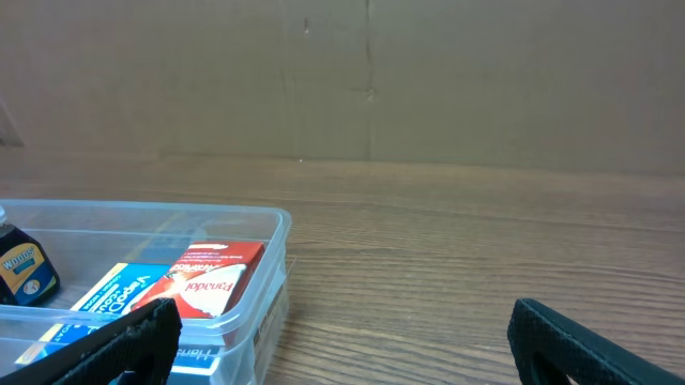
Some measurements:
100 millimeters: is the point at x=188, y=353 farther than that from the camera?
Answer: yep
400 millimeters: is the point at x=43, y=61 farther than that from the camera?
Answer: yep
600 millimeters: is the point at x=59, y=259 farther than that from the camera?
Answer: nope
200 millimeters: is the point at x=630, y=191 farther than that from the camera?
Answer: yep
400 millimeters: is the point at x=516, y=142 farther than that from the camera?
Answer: yep
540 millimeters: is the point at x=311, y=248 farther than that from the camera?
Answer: nope
